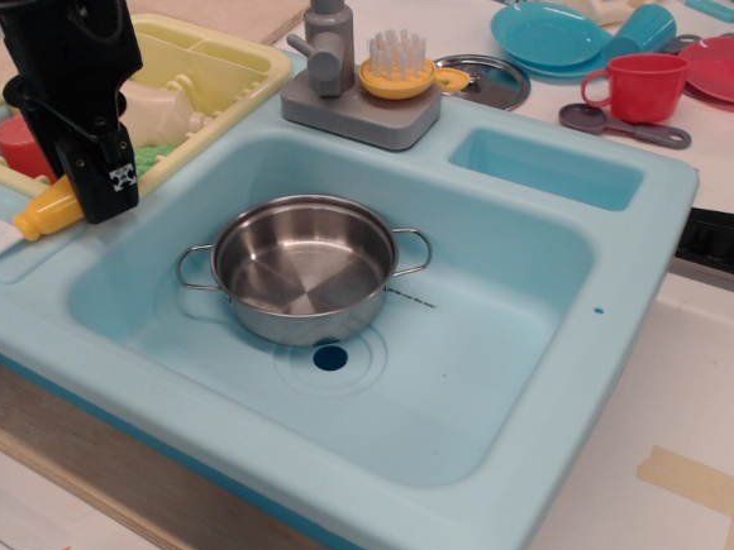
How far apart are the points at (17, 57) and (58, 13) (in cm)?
3.2
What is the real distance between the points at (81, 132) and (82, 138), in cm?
1.4
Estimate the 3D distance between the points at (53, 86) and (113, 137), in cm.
3.8
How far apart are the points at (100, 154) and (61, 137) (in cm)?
6.4
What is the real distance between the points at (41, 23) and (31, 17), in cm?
0.5
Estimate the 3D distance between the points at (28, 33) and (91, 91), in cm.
3.4
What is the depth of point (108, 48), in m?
0.32
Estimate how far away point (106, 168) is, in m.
0.32
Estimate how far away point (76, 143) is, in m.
0.32
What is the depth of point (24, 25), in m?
0.29
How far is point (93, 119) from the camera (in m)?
0.31
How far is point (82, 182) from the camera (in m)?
0.33
